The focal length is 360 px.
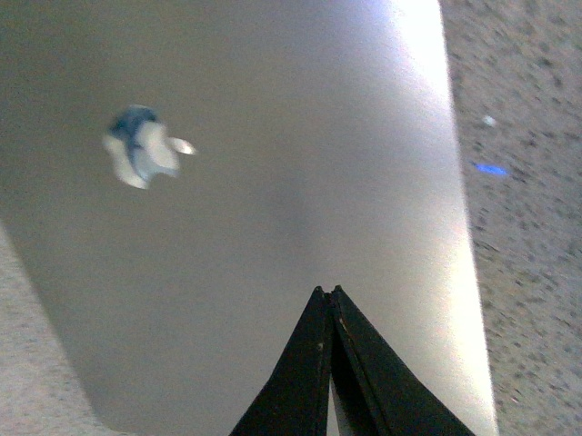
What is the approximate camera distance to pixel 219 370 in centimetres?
17.3

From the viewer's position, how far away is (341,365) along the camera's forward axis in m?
0.079

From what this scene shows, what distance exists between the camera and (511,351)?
0.134m

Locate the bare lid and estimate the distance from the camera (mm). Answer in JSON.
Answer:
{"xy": [273, 209], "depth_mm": 135}

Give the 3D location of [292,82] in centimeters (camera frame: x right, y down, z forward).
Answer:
(0.0, -4.5, 11.7)

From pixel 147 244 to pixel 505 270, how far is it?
0.464ft

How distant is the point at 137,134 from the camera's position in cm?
14.2

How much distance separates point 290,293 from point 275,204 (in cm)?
3.7

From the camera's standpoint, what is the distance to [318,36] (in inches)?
4.33

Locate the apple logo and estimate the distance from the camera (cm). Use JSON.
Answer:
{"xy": [141, 148], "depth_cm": 14.4}

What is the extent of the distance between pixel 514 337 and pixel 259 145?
0.380 feet

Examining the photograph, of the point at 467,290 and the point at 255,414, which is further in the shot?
the point at 467,290

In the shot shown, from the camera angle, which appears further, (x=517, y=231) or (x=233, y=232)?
(x=233, y=232)

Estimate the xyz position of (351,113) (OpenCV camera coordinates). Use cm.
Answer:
(1.9, -3.5, 11.5)

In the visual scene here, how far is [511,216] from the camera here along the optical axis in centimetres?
11.9

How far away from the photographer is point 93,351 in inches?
7.89

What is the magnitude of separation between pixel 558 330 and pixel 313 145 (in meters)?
0.108

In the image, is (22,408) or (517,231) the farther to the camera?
(22,408)

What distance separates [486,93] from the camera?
0.359 feet
